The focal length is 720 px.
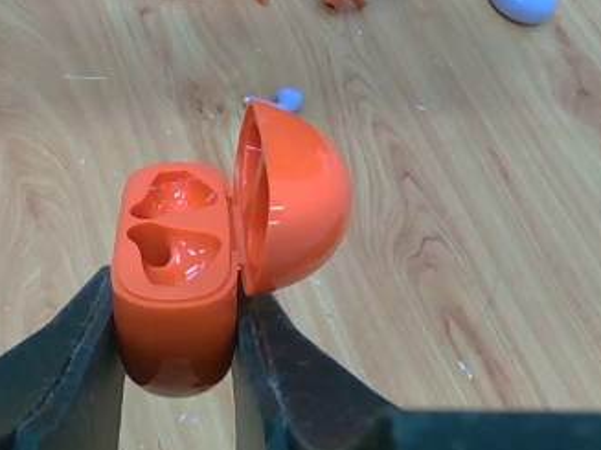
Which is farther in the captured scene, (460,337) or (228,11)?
(228,11)

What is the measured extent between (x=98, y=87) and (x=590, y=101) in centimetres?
33.6

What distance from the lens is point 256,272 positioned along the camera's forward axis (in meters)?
0.113

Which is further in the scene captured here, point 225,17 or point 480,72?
point 480,72

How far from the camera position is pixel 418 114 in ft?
1.432

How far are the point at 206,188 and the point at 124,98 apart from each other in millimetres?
245

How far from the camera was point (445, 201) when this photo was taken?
0.407m

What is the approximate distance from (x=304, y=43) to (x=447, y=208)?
13.1 centimetres

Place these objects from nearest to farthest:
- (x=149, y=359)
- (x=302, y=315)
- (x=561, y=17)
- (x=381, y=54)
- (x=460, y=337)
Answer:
(x=149, y=359), (x=302, y=315), (x=460, y=337), (x=381, y=54), (x=561, y=17)

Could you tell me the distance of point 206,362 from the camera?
0.375ft

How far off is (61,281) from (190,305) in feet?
0.682

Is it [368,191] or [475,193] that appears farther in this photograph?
[475,193]

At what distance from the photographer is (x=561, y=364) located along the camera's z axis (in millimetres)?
375

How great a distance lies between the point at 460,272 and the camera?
15.06 inches

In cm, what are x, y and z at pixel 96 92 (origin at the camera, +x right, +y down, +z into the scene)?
(-10.5, -6.8, 35.6)

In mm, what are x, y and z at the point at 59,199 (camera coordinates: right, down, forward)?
(-110, -12, 317)

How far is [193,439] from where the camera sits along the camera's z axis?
0.933ft

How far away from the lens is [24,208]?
1.009 feet

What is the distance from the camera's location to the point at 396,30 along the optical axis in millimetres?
474

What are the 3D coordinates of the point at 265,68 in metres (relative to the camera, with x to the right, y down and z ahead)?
(-0.021, -0.090, 0.411)

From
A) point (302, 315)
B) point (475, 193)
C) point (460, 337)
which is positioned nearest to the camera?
point (302, 315)

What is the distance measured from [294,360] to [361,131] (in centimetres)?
32.4

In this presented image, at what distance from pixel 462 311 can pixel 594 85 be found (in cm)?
24.0
